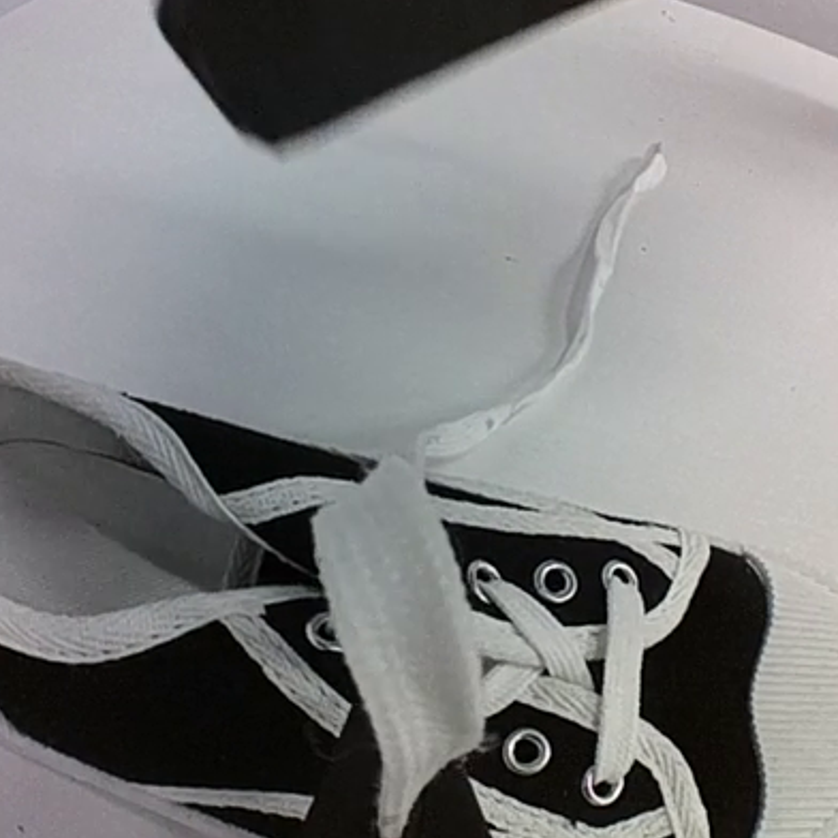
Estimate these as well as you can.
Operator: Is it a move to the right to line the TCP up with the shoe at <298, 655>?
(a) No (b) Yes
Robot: a
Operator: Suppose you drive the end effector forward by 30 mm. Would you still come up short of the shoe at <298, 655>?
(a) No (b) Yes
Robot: a
